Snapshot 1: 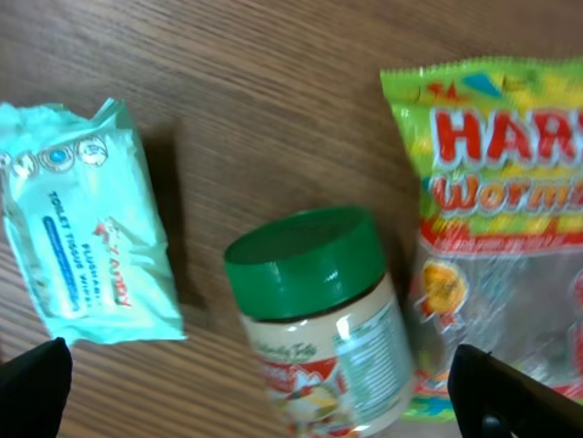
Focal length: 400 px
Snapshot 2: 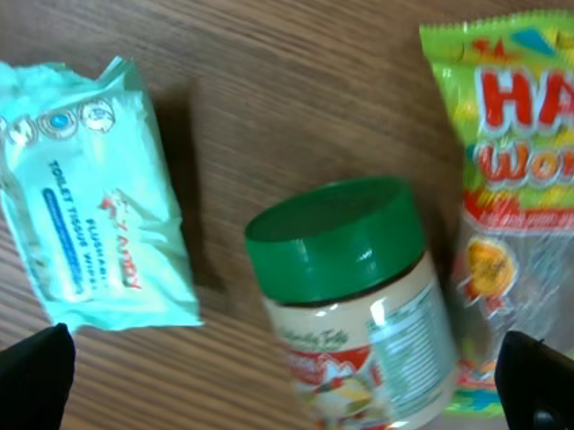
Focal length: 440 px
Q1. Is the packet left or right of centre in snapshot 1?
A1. left

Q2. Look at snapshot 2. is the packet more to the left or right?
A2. left

